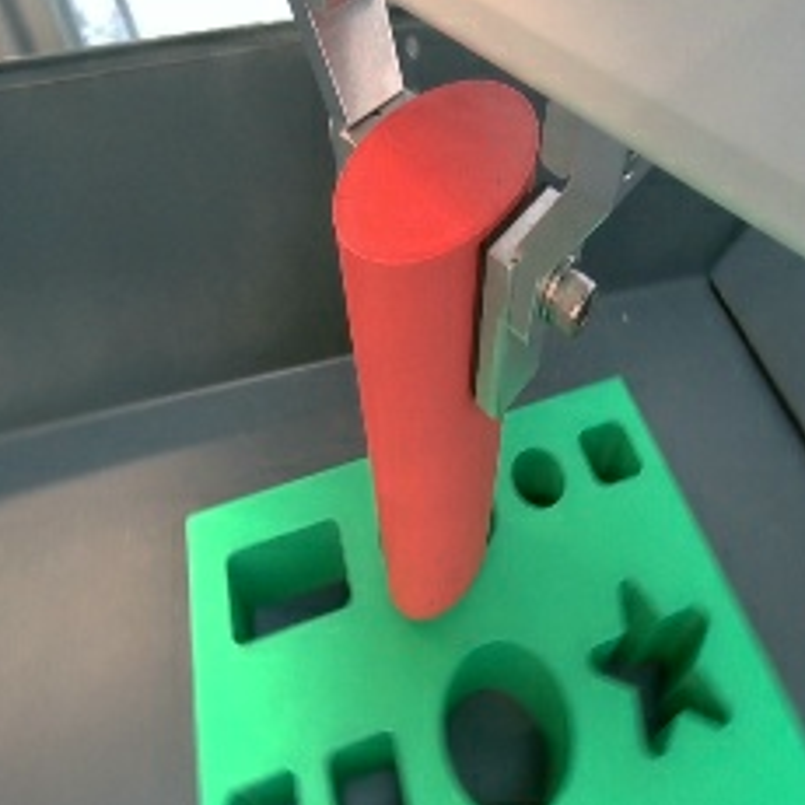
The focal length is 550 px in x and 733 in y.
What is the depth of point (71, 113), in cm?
26.0
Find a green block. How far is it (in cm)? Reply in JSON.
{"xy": [663, 740], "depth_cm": 21.6}
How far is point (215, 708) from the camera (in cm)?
21.5
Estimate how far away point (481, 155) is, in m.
0.117
